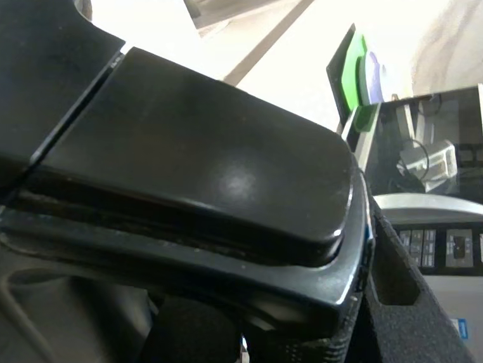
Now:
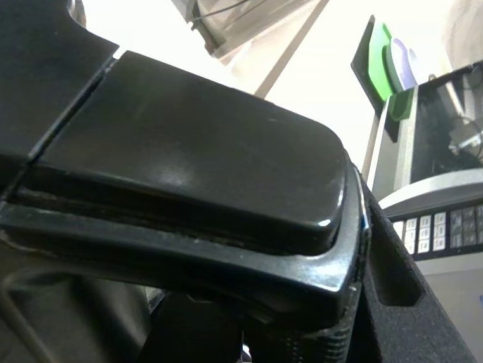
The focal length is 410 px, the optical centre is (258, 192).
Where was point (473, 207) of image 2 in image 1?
[422, 230]
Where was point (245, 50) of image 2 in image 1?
[220, 28]
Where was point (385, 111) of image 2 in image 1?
[350, 120]
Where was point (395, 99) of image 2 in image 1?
[360, 111]
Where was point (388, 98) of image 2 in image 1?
[354, 108]
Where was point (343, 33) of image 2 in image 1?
[324, 35]
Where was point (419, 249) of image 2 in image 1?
hidden
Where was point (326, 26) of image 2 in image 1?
[310, 25]
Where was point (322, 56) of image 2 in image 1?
[302, 53]
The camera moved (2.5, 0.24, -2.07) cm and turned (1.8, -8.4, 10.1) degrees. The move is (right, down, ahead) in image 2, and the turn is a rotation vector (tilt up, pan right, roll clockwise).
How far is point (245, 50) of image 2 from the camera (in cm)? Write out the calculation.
In image 1: (220, 28)
Lens distortion: small
Without the rotation = (220, 28) rotated by (-1.8, 8.4, -10.1) degrees = (254, 48)
Disparity in x = 254 - 245 = 9 px, too small to triangulate
Depth: about 129.0 cm
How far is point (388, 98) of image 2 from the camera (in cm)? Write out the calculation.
In image 1: (354, 108)
Lens distortion: small
Without the rotation = (354, 108) rotated by (-1.8, 8.4, -10.1) degrees = (403, 96)
Disparity in x = 403 - 388 = 15 px
Pixels from centre = 403 - 258 = 145 px
Depth = (focal length * move right - pixels from centre * move ahead) / disparity = (410 * 2.5 - 145 * (-2.07)) / 15 = (1025 - (-300.15)) / 15 = 1325.15 / 15 = 88.3 cm
